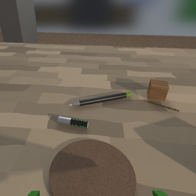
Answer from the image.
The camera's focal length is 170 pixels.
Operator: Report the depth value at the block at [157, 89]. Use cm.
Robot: 30.1 cm.
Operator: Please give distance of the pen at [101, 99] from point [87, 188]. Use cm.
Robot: 15.5 cm.
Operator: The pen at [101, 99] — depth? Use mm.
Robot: 289 mm.
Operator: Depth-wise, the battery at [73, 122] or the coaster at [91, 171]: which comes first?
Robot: The coaster.
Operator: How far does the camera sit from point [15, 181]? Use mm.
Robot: 161 mm.
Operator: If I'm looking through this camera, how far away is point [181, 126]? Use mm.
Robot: 258 mm.
